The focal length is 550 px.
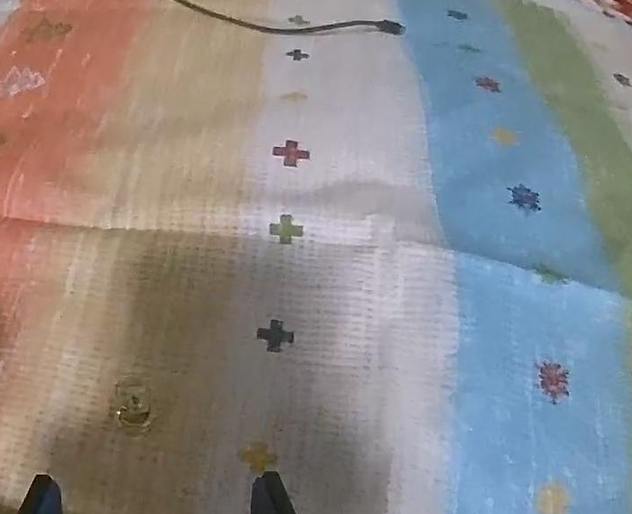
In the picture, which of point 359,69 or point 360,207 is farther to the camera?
point 359,69

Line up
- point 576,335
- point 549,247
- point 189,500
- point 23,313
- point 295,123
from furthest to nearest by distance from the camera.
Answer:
point 295,123
point 549,247
point 576,335
point 23,313
point 189,500

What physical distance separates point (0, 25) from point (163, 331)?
1.060ft

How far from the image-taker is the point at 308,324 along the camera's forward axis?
0.806 feet

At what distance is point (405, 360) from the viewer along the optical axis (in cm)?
24.1

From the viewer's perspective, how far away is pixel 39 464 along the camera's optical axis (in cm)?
18.6

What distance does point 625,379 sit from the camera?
26.0 centimetres

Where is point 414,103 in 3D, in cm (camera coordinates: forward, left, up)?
(35.8, -7.0, 10.3)

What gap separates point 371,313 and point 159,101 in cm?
18.6

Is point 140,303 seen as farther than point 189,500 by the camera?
Yes

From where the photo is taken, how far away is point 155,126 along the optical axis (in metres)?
0.311

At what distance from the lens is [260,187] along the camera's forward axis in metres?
0.289

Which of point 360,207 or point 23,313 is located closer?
point 23,313

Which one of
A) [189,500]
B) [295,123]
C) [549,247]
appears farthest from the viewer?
[295,123]

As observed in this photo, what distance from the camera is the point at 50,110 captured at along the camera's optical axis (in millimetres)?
311

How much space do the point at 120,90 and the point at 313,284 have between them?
186mm

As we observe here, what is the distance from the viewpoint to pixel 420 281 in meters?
0.264

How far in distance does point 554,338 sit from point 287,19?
298 millimetres

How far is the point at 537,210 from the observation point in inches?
12.42

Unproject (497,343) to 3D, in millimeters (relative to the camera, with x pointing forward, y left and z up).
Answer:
(253, -89, -37)

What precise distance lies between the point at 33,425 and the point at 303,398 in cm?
11.5

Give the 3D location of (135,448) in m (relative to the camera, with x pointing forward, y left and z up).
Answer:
(0.199, 0.070, -0.076)

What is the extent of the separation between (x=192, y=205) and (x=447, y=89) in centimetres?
21.2
